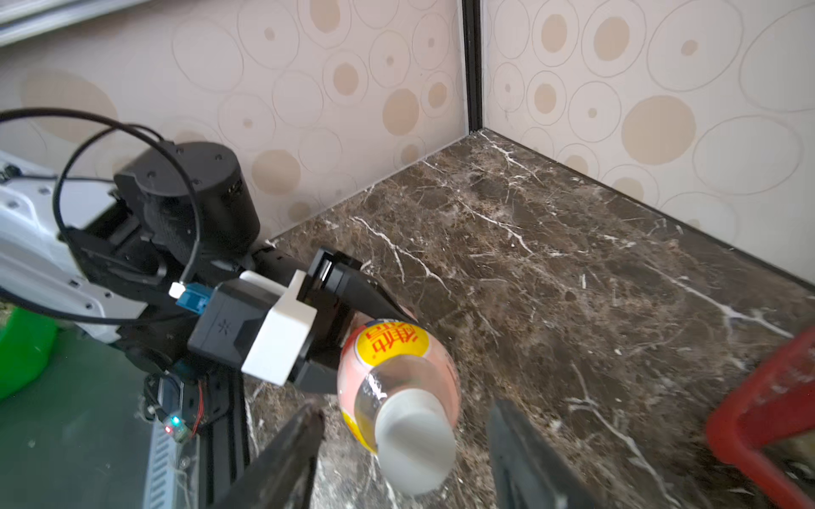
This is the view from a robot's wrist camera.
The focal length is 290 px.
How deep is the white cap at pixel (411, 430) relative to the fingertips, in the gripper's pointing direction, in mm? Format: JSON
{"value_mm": 5}
